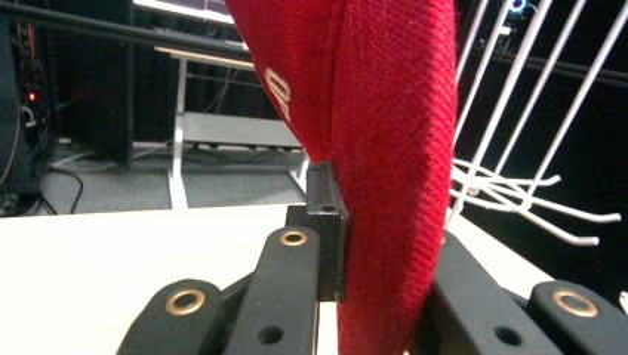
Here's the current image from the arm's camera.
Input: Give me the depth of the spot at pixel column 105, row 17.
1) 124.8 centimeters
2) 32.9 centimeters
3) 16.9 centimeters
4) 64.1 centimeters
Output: 1
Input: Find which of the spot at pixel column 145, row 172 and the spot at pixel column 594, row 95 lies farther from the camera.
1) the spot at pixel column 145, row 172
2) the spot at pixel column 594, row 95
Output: 1
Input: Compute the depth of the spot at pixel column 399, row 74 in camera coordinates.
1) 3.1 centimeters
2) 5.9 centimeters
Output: 2
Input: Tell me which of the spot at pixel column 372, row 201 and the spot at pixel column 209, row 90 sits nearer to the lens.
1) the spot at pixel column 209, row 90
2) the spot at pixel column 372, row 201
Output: 2
